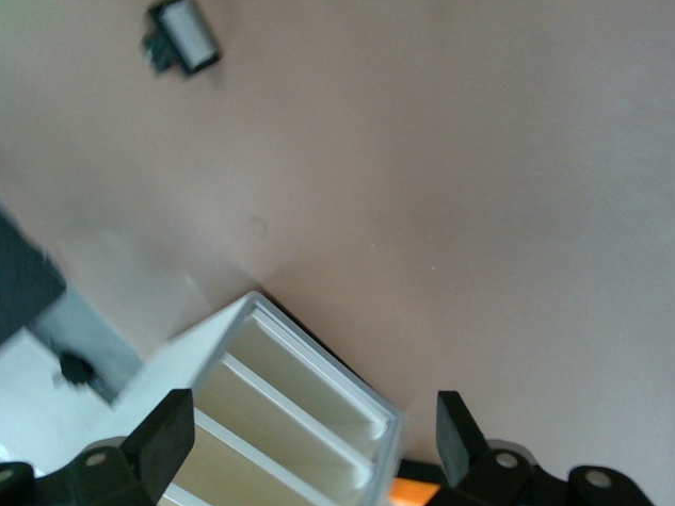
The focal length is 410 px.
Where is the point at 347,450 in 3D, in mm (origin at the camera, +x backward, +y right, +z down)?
(-521, 12, 251)

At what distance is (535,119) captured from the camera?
0.259m

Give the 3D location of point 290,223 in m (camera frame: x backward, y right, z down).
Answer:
(-0.411, -0.046, -0.030)

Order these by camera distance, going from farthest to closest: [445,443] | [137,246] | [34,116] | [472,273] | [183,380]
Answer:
[137,246] > [34,116] > [183,380] > [472,273] > [445,443]

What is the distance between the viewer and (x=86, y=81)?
395 mm

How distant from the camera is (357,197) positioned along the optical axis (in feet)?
1.173

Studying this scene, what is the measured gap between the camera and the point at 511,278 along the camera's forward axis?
0.348m

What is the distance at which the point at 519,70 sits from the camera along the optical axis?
24.5cm

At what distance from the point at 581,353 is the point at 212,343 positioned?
1.208ft

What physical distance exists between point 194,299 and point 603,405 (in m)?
0.515

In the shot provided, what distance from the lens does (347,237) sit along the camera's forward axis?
0.393 meters

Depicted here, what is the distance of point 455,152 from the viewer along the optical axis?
29.5 cm

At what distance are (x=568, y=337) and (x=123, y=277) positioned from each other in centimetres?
60.7

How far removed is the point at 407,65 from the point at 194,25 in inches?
6.30

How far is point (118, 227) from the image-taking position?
547 millimetres

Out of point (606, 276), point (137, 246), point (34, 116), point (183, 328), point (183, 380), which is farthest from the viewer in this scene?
point (183, 328)

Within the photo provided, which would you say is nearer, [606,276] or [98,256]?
[606,276]

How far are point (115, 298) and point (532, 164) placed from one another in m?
0.681

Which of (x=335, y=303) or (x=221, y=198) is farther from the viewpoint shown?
(x=335, y=303)

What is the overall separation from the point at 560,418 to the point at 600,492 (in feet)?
1.372

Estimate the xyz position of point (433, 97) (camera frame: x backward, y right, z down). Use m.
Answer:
(-0.276, 0.064, -0.104)

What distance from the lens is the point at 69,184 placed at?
52.8cm

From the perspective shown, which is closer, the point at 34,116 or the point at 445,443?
the point at 445,443
